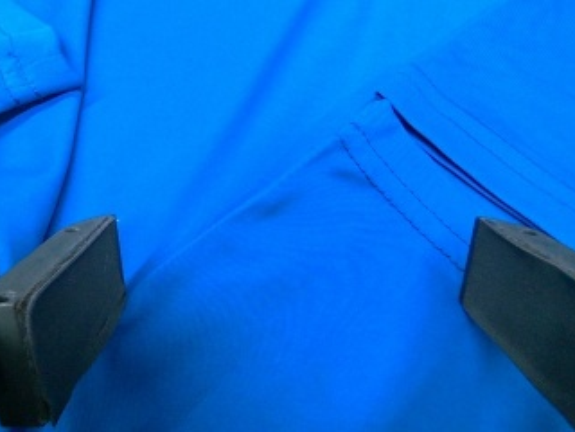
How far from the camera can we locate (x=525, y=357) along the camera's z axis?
0.261ft

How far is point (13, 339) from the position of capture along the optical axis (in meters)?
0.054

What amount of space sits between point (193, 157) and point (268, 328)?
56 millimetres

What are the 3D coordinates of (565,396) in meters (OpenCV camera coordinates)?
(0.048, 0.031, 0.071)

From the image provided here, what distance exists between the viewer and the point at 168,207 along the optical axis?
0.111 metres

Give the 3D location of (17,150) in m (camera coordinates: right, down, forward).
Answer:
(-0.082, -0.020, 0.112)

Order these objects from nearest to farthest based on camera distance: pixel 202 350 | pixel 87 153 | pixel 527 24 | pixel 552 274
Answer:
pixel 552 274 < pixel 202 350 < pixel 87 153 < pixel 527 24

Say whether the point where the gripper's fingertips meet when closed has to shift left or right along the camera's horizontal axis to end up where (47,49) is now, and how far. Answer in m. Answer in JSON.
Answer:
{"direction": "left", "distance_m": 0.081}

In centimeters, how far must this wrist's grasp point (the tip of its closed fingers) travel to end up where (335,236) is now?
1.3

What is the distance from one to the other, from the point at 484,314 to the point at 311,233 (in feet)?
0.155

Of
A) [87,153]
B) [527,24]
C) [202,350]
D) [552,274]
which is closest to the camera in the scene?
[552,274]

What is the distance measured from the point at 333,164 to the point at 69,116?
3.38 inches

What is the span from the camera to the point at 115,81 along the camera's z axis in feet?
0.443

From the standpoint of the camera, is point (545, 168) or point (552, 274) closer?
point (552, 274)

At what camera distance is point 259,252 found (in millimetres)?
108

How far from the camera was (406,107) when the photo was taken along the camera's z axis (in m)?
0.141

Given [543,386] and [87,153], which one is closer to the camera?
[543,386]

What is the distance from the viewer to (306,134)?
13.1cm

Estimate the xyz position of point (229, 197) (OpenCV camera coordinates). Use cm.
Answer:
(-1.8, -0.6, 11.6)

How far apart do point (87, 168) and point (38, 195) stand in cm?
1.7

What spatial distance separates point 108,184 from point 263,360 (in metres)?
0.068

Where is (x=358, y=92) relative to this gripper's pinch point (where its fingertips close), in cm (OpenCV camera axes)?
(2.5, -5.2, 2.9)

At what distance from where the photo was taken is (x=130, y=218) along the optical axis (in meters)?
0.108

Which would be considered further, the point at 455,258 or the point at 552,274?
the point at 455,258

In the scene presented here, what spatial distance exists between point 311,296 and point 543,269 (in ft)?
0.174

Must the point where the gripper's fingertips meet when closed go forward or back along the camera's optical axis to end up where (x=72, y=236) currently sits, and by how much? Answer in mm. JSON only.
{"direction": "back", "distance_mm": 39}

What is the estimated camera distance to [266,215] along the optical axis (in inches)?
4.43
